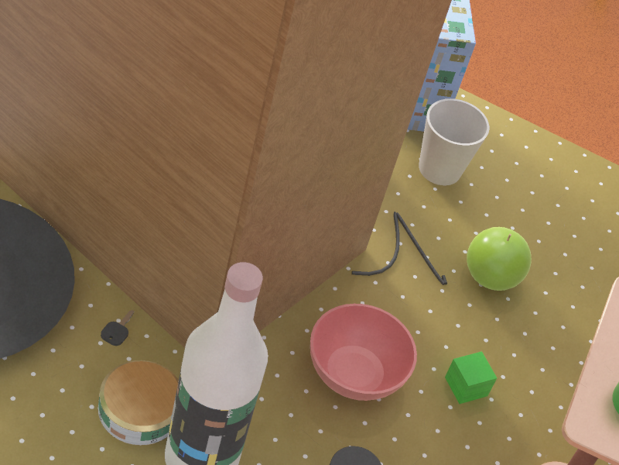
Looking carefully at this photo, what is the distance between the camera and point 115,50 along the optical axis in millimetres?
1222

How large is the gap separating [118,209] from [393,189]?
15.68 inches

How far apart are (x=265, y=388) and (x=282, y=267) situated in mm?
134

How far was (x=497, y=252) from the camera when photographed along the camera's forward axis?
59.16 inches

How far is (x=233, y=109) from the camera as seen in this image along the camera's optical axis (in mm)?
1141

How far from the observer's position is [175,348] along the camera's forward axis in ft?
4.644

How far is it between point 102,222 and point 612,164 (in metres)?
0.701

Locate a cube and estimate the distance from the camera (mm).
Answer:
(470, 377), 1417 mm

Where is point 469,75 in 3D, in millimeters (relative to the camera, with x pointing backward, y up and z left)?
(-2875, 342, -349)

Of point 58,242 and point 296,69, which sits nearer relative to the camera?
point 296,69

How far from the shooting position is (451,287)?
5.057ft

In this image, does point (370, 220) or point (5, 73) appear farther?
point (370, 220)

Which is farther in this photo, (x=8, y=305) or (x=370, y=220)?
(x=370, y=220)

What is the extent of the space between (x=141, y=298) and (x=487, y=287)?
1.316ft

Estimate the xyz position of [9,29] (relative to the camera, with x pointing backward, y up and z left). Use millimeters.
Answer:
(-1336, 205, 304)

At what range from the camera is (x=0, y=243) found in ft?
4.776

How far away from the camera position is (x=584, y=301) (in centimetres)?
156.6

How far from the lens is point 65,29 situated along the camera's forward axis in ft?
4.145
